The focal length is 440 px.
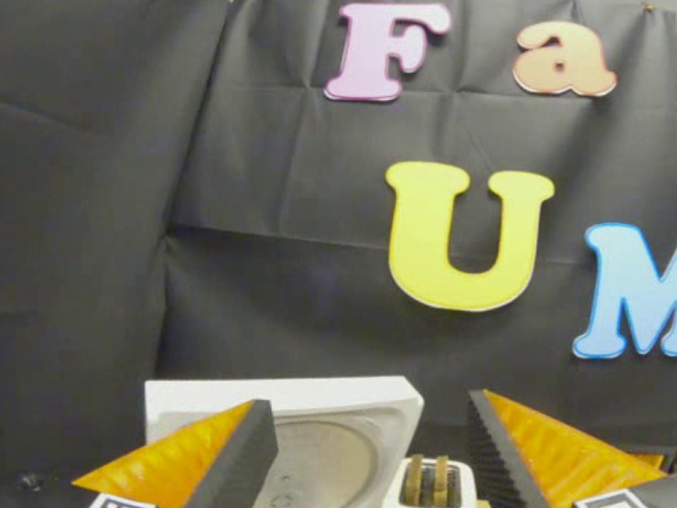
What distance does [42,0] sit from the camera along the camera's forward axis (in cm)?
51.6

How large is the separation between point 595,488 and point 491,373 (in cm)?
83.9

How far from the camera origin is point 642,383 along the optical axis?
743 mm

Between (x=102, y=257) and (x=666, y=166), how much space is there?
128.6 centimetres

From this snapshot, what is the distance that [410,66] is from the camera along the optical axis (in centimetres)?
98.5

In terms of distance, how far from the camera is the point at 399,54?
39.22 inches

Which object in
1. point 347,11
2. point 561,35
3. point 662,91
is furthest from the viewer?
point 347,11

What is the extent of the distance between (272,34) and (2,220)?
912 millimetres

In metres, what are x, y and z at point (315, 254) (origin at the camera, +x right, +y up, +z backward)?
(-0.051, -0.002, -0.954)

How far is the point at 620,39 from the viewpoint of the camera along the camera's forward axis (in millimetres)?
831

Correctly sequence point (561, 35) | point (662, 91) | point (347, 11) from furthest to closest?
point (347, 11)
point (561, 35)
point (662, 91)

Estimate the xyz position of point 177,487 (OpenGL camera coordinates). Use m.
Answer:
(-0.043, -0.071, -0.094)

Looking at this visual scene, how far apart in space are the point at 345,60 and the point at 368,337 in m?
0.790

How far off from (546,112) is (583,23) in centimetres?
36.4

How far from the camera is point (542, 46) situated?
2.944ft

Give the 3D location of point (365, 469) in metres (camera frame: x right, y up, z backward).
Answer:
(0.025, -0.261, -0.407)

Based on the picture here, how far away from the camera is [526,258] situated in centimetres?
85.5

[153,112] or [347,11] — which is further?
[347,11]

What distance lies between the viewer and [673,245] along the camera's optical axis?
29.92 inches

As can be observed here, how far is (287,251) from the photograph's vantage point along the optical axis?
3.167ft

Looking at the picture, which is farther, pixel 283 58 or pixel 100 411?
pixel 283 58

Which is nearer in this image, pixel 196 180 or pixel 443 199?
pixel 443 199

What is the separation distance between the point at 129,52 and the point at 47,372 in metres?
0.781
